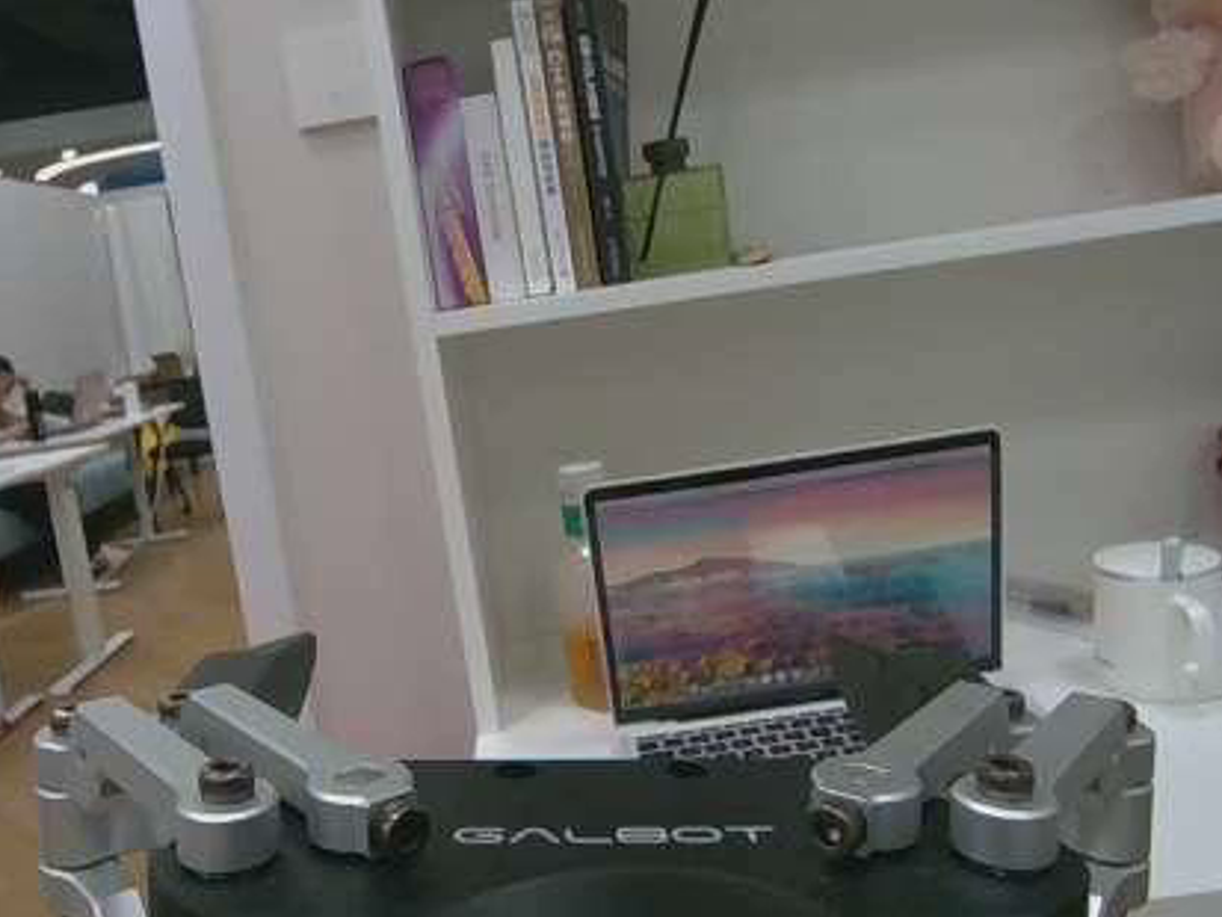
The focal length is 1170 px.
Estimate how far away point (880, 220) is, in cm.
112.5
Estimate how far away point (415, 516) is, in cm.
117.7
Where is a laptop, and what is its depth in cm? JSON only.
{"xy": [738, 569], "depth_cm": 84.5}
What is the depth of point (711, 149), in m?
1.12
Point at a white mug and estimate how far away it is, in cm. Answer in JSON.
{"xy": [1167, 643], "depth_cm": 80.3}
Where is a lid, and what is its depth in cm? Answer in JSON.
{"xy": [1167, 560], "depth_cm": 79.4}
